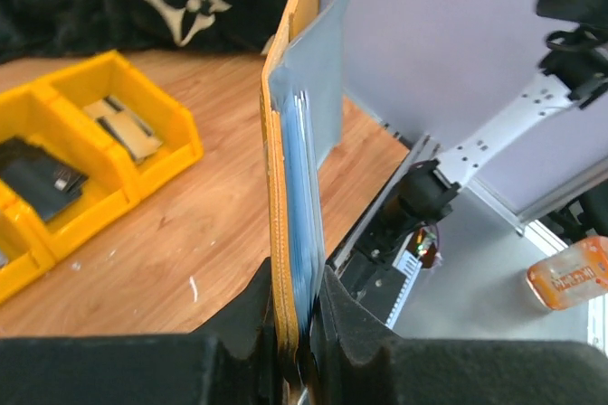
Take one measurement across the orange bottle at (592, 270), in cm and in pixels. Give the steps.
Actual size ~ 9.9 cm
Edge pixels: (581, 240), (602, 294)
Size in pixels = sqrt((602 - 581)**2 + (294 - 240)**2) = 58 px
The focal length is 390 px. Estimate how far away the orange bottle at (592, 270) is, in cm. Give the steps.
Depth = focal length * actual size / size in pixels = 390 * 9.9 / 58 = 66.6 cm
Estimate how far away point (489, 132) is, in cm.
54.6
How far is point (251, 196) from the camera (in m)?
0.603
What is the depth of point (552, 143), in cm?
76.8
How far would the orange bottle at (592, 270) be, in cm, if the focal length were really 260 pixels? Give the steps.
Depth = focal length * actual size / size in pixels = 260 * 9.9 / 58 = 44.4 cm
